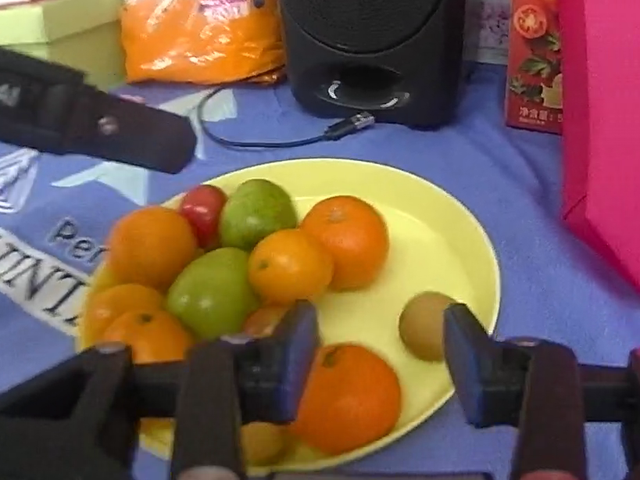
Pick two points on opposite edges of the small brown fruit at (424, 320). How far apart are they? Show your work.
True span ≈ 2.6 cm
Edges: (416, 357), (431, 291)
Span in the image = √((431 − 416)² + (357 − 291)²) = 68 px
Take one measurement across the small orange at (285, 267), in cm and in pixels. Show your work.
True span ≈ 3.4 cm
Edges: (248, 278), (331, 255)
Span in the image = √((331 − 248)² + (278 − 255)²) = 86 px
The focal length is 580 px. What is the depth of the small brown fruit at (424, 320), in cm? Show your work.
Distance from the camera = focal length × true span ÷ span in the image = 580 × 2.6 ÷ 68 = 22.2 cm
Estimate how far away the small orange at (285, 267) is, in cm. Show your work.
Distance from the camera = focal length × true span ÷ span in the image = 580 × 3.4 ÷ 86 = 22.9 cm
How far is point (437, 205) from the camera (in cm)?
28.0
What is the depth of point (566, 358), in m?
0.089
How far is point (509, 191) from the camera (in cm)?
30.3
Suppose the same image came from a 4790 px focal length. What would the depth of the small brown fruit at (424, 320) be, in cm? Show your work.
Distance from the camera = focal length × true span ÷ span in the image = 4790 × 2.6 ÷ 68 = 183.1 cm
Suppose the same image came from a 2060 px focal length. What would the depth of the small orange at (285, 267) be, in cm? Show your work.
Distance from the camera = focal length × true span ÷ span in the image = 2060 × 3.4 ÷ 86 = 81.4 cm
